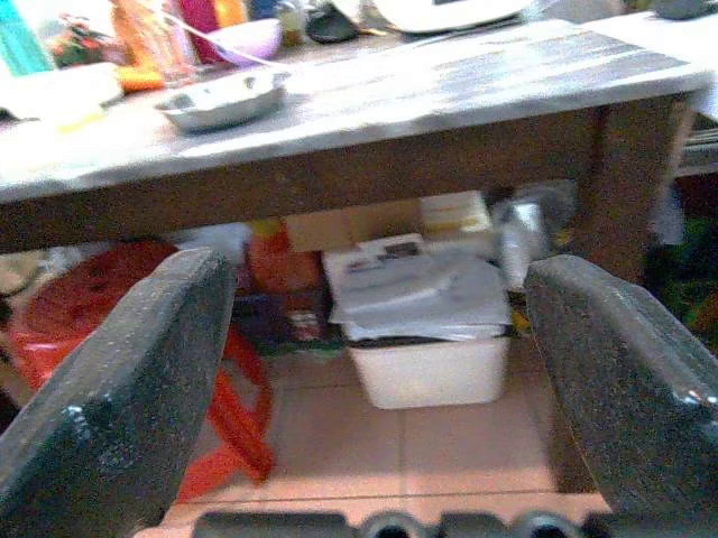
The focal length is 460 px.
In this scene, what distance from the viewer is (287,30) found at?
95.8 cm

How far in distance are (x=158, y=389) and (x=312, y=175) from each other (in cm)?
41.1

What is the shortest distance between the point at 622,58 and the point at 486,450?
29.07 inches

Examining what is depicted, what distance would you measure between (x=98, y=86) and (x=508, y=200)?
87.9 centimetres

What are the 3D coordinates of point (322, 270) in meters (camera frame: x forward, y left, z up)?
(1.129, 0.087, -0.023)

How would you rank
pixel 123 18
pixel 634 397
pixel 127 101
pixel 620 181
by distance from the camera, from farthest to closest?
1. pixel 123 18
2. pixel 127 101
3. pixel 620 181
4. pixel 634 397

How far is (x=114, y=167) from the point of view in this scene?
469 mm

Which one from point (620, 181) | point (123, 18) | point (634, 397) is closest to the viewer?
point (634, 397)

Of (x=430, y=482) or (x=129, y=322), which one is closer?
(x=129, y=322)

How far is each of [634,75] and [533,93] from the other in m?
0.086

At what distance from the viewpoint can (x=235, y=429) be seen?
2.811 ft

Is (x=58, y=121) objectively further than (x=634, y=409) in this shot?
Yes

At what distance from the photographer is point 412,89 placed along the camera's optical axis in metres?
0.497

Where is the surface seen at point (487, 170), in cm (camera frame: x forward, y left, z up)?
(45.5, -13.1, 9.1)

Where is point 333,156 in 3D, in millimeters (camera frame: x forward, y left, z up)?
(446, 23, 104)

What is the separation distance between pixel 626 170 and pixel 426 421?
0.704 meters

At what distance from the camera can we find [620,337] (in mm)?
69

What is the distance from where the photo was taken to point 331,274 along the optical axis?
3.533ft

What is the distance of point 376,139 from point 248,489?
81.6 centimetres

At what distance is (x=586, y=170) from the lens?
1.508 ft

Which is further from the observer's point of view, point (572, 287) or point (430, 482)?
point (430, 482)

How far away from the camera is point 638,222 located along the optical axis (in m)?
0.483

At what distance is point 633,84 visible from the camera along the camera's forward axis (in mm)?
388
